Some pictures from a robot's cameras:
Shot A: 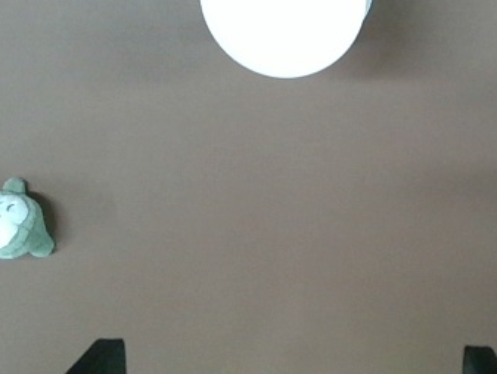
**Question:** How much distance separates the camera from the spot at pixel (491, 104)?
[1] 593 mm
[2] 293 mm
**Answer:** [1]

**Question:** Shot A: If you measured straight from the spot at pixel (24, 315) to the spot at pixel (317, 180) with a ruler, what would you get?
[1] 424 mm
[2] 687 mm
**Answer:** [1]

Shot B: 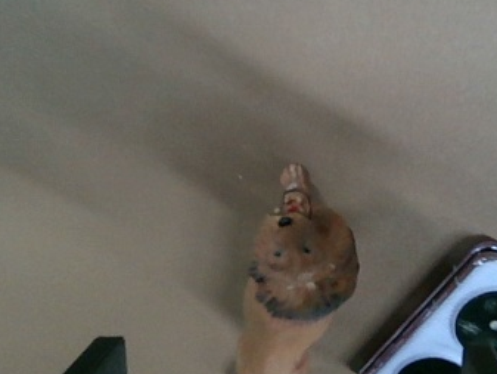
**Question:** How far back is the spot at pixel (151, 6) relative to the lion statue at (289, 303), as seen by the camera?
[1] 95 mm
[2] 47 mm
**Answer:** [2]

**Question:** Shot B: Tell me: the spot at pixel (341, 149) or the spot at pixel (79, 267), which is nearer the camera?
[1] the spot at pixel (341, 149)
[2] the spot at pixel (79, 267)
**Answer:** [1]

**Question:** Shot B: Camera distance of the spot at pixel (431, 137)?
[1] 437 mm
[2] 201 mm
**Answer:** [2]

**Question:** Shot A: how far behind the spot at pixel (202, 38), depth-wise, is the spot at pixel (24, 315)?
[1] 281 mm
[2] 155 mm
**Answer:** [2]

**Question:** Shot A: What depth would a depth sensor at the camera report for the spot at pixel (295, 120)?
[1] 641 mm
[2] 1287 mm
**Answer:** [1]

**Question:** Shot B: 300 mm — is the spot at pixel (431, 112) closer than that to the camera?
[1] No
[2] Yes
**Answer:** [2]

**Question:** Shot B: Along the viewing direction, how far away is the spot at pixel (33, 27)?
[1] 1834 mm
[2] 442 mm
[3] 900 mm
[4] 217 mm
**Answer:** [4]

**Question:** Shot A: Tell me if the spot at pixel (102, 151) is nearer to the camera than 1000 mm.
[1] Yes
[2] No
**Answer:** [1]

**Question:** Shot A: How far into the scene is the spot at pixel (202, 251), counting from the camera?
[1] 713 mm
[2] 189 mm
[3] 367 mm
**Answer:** [1]

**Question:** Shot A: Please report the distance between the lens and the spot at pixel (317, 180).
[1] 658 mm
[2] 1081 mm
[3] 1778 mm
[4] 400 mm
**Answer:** [1]

